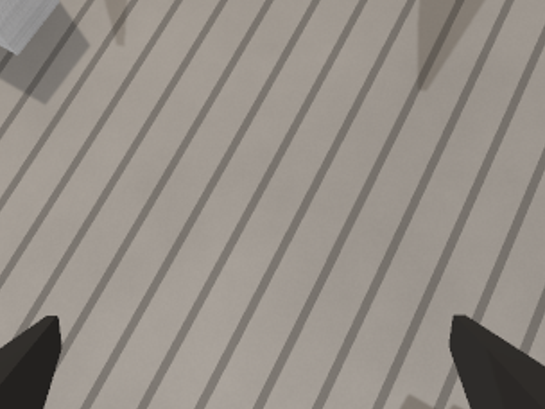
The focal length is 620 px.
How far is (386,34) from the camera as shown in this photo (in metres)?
0.206

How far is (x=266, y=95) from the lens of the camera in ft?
0.661

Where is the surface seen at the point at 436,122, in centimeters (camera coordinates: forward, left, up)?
(19.6, -5.1, 2.6)

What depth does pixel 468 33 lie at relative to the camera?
20.4cm

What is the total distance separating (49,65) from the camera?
20.9cm

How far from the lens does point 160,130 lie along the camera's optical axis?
200 millimetres

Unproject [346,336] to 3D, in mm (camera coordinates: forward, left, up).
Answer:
(179, -21, -37)

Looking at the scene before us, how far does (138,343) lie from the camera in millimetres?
181

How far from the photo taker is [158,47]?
8.21 inches

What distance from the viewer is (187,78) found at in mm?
205

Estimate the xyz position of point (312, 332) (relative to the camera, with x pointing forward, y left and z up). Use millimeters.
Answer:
(180, -11, -37)

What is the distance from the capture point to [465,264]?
18.3 centimetres
